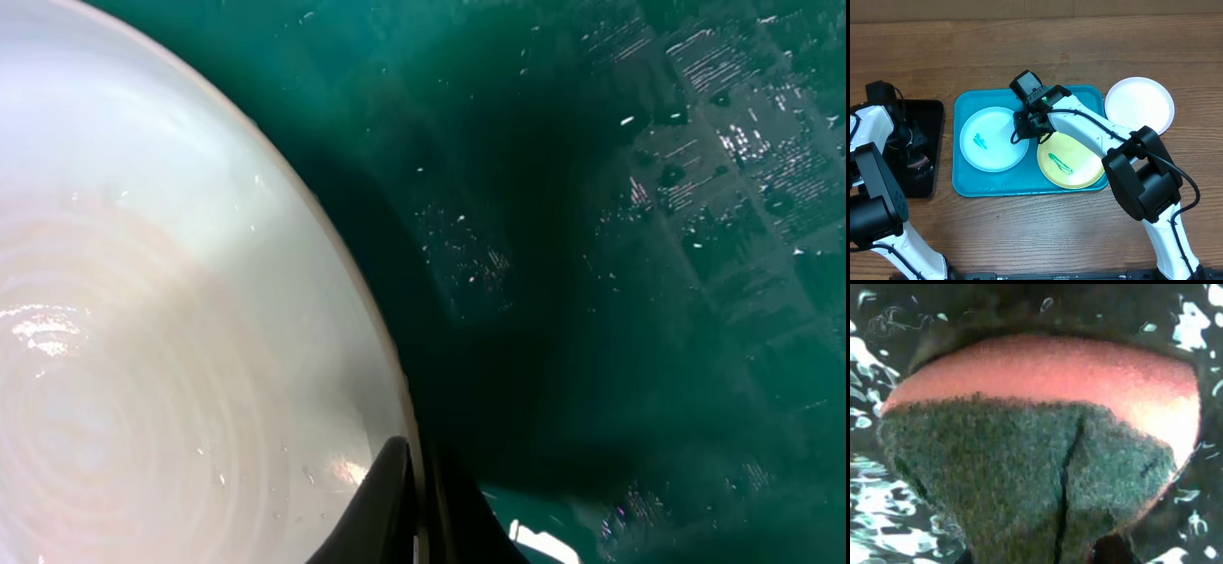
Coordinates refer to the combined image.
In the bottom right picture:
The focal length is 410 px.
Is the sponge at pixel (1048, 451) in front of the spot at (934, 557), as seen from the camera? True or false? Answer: true
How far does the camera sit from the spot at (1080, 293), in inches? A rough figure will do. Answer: 3
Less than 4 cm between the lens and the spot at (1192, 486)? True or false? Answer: false
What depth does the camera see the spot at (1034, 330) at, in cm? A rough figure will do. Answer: 7
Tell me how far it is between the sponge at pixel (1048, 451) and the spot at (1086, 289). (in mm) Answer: 28
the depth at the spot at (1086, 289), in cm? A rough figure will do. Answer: 7
